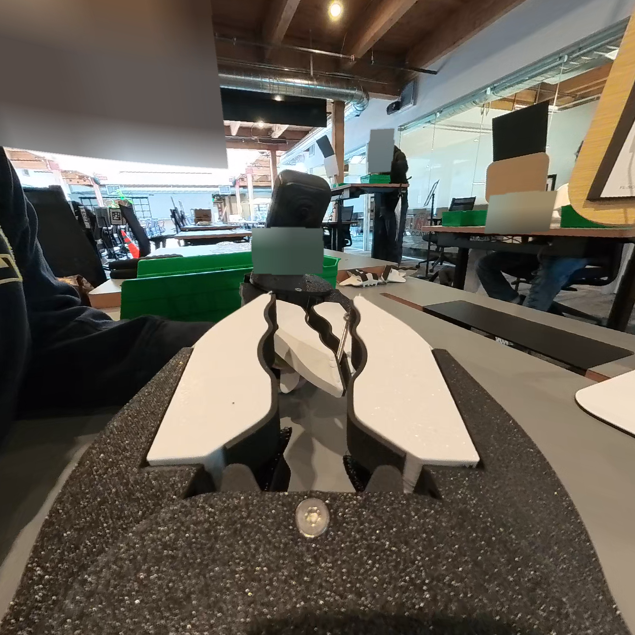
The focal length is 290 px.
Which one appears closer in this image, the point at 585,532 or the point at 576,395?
the point at 585,532

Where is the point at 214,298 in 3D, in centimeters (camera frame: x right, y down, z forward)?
(-13.4, -2.3, 36.5)

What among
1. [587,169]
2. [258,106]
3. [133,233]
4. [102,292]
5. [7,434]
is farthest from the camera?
[258,106]

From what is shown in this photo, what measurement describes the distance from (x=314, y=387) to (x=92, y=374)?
0.210 m

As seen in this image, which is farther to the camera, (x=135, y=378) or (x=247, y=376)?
(x=135, y=378)

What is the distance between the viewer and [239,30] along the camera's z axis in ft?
13.061

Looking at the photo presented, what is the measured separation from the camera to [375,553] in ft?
0.144

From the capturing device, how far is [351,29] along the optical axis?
13.710 ft

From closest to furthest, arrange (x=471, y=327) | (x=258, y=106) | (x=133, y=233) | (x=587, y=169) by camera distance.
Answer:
(x=587, y=169), (x=471, y=327), (x=133, y=233), (x=258, y=106)

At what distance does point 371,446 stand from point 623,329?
6.976 ft

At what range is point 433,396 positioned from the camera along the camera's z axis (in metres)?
0.076

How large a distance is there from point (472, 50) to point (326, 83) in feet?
6.725

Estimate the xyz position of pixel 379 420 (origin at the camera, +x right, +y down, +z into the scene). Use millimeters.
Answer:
(15, 25, 69)

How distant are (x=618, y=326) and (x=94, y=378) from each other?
2.151 metres

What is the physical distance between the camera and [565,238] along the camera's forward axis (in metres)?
1.396

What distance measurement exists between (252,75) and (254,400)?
17.685ft

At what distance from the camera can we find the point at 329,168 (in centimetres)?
365.3

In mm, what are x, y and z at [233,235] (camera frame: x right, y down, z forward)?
(-828, -789, 2784)

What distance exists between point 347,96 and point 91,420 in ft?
19.102

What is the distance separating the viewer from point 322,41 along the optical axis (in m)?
4.397

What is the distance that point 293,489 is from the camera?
0.594ft

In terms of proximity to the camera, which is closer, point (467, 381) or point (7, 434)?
point (467, 381)

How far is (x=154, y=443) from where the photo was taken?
0.063m
